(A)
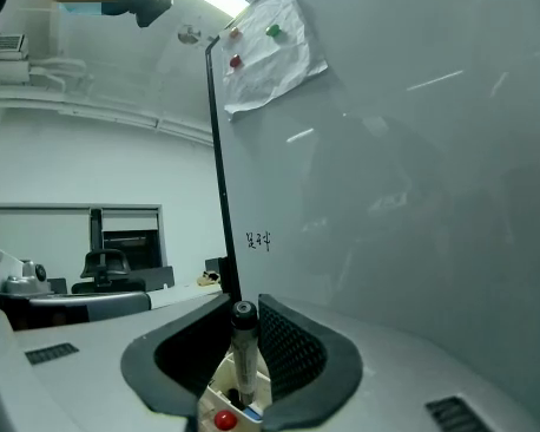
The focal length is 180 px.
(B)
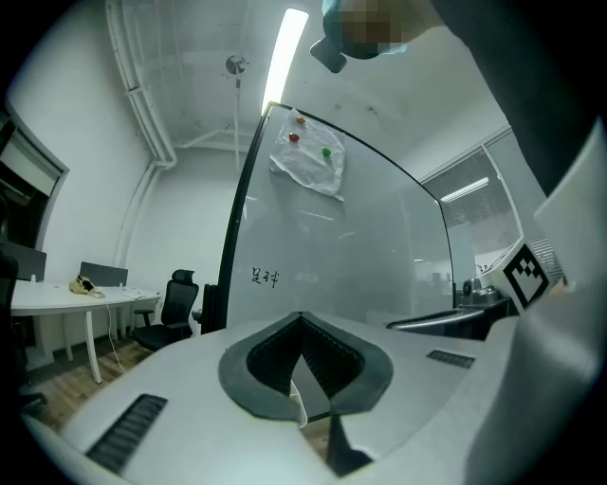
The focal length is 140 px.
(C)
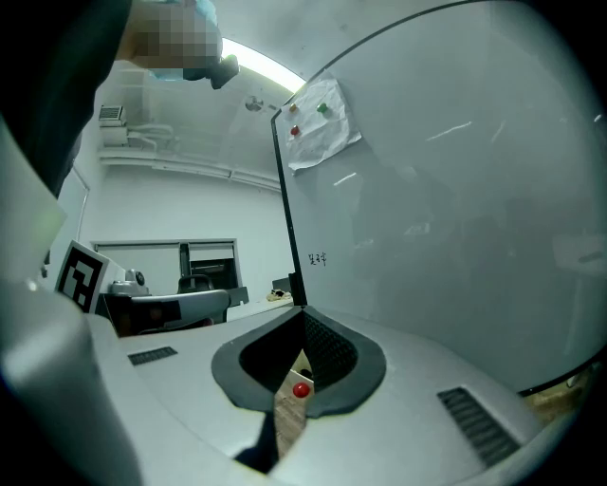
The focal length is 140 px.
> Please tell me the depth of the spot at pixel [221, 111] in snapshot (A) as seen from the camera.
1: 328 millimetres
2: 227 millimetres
1
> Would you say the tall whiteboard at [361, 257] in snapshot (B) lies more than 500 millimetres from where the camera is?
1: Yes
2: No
2
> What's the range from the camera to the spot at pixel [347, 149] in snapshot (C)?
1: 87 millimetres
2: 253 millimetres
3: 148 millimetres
2
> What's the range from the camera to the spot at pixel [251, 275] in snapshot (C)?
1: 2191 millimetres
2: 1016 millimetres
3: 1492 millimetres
1
